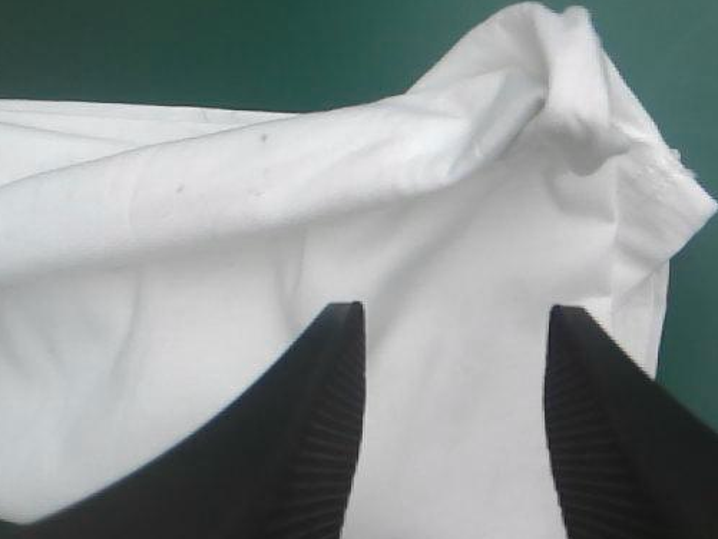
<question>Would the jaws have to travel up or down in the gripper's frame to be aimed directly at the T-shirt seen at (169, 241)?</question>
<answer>down</answer>
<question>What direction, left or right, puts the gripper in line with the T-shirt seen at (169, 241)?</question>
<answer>left</answer>
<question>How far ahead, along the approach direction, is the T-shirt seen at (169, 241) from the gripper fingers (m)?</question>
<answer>0.106 m</answer>
